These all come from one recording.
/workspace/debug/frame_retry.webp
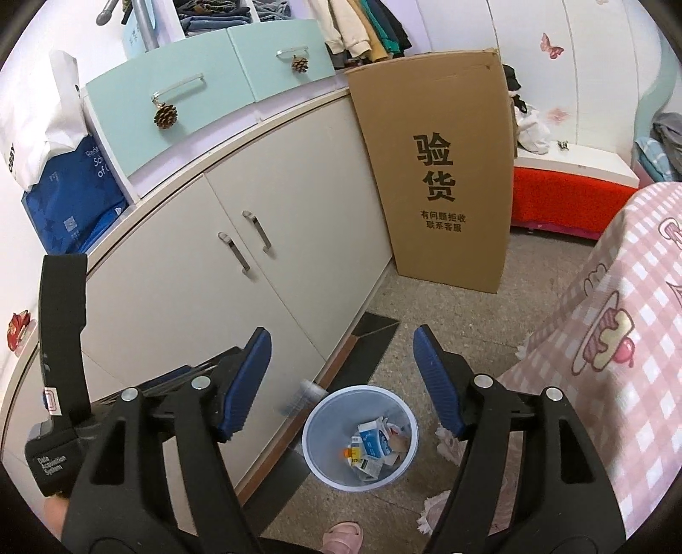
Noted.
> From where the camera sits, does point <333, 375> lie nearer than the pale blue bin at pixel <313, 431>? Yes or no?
No.
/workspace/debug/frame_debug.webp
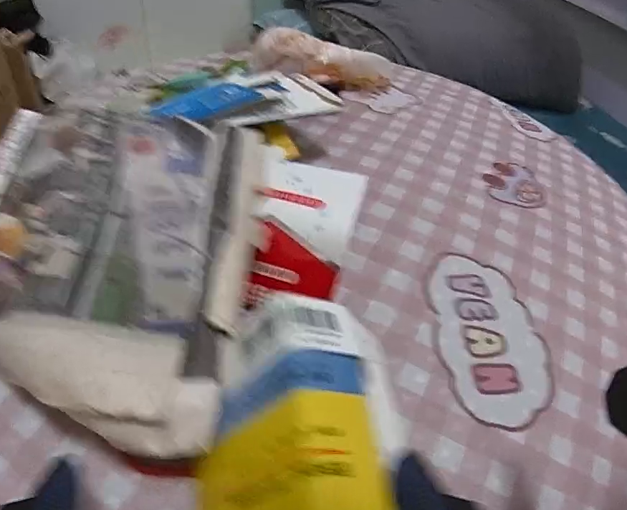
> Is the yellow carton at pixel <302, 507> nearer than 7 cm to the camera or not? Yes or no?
No.
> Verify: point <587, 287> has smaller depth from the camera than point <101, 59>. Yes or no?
Yes.
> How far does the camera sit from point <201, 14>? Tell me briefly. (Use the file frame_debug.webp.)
The depth is 134.0 cm.
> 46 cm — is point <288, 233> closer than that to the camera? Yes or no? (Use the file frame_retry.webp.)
No.
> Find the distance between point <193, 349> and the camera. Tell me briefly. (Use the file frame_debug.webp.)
13.2 cm, roughly.
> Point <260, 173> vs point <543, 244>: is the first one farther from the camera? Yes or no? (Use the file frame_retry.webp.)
No.
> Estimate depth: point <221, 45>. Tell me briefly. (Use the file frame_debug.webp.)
Estimated at 144.6 cm.
